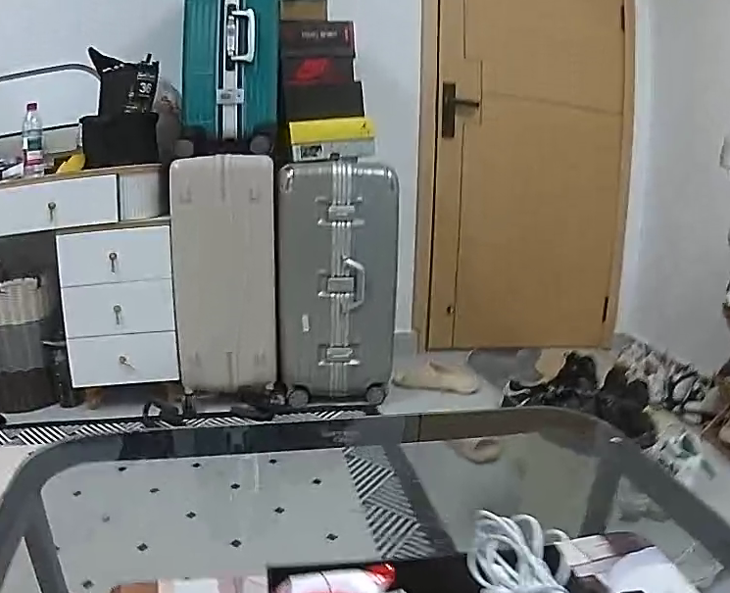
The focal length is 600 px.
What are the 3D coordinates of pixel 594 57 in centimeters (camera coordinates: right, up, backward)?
(94.4, 104.2, -226.9)

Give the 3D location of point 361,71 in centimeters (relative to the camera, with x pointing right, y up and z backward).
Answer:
(-0.9, 83.6, -211.3)

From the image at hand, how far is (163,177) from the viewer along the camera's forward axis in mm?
1660

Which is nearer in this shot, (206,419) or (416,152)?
(206,419)

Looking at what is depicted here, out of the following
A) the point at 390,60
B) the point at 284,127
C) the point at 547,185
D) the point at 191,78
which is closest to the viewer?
the point at 191,78

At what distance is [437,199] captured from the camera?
2280mm

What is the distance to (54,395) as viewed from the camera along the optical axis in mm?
1754

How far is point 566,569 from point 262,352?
1.53 m

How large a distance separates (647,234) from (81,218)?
2.17 m

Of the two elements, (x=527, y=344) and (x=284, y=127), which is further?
(x=527, y=344)

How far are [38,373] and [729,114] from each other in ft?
8.34

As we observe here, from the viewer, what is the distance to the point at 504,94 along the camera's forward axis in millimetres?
2237

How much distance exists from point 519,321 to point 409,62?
114.0 centimetres

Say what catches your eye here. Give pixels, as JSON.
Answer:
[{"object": "glass table", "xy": [251, 476]}]

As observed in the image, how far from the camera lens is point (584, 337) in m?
2.56

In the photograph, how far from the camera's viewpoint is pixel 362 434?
2.229 feet

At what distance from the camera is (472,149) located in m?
2.26

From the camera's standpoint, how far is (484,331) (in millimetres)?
2449
